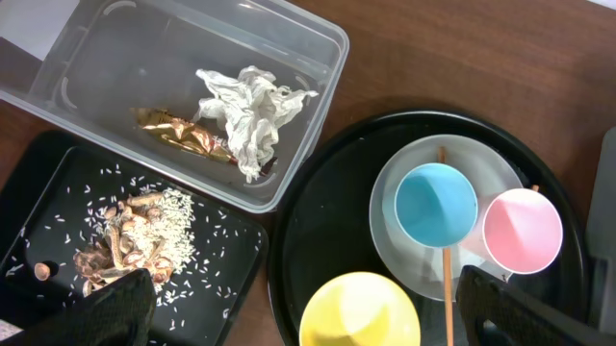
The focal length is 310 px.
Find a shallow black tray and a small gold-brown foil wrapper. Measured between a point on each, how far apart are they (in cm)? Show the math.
Shallow black tray: pixel (323, 249), depth: about 36.1 cm
Small gold-brown foil wrapper: pixel (178, 133), depth: about 34.0 cm
Gap across the image: about 20.6 cm
Depth gap = 36.1 - 34.0 = 2.1 cm
Straight-line distance = sqrt(gap across the image^2 + depth gap^2) = sqrt(20.6^2 + 2.1^2) = 20.7 cm
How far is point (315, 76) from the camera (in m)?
0.381
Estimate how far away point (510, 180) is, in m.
0.368
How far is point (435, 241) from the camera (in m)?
0.298
